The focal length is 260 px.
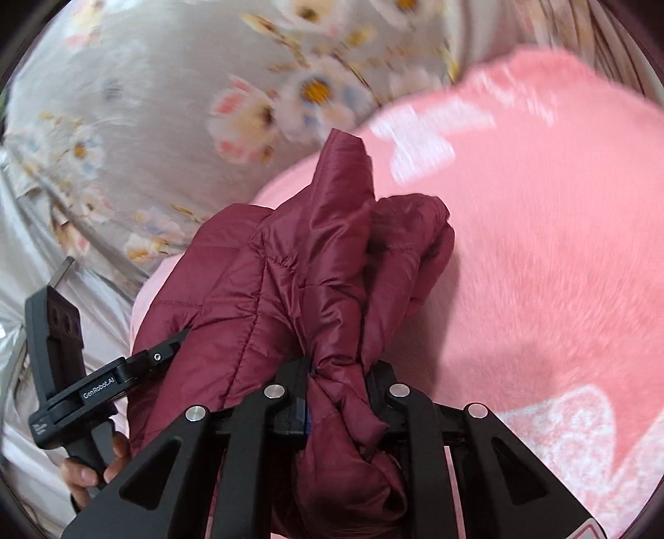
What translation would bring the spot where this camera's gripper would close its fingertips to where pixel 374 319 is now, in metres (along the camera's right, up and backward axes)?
(0.015, 0.020, 0.029)

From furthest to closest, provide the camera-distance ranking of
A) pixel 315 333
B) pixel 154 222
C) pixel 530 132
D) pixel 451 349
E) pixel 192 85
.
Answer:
pixel 154 222 > pixel 192 85 > pixel 530 132 > pixel 451 349 > pixel 315 333

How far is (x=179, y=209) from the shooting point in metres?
0.612

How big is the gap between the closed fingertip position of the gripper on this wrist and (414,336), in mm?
99

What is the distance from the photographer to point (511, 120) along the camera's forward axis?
274mm

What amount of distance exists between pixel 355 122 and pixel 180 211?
525mm

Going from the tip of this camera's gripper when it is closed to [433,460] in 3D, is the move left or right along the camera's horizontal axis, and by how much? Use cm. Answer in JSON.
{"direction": "right", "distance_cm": 2.4}

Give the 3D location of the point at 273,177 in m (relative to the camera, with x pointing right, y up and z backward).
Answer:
(-0.153, 0.257, -0.613)

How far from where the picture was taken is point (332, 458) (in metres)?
0.064

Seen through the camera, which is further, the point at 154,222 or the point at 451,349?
the point at 154,222

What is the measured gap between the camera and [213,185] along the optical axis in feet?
1.896

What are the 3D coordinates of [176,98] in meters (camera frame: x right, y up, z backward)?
(-0.332, 0.378, -0.366)

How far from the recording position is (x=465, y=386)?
153mm

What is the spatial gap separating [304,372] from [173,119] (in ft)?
1.956

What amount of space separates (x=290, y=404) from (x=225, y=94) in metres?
0.566

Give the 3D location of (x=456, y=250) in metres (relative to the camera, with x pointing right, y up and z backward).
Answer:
(0.121, 0.027, -0.234)

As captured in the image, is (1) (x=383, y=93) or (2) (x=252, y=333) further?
(1) (x=383, y=93)

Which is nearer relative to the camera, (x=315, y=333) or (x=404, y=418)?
(x=404, y=418)

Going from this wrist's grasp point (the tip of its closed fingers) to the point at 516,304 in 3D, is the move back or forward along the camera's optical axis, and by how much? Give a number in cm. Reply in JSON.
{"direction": "forward", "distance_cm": 3.2}

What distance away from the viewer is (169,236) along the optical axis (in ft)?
2.254

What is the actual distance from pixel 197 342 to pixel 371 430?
0.292ft

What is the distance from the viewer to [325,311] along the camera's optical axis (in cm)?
9.8

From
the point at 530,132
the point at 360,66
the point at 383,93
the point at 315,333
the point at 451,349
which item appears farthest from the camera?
the point at 383,93

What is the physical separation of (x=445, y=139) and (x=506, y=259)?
0.256 m

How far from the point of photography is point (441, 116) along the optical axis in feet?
1.294

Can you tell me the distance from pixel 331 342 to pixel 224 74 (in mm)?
553

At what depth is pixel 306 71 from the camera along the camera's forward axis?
401 millimetres
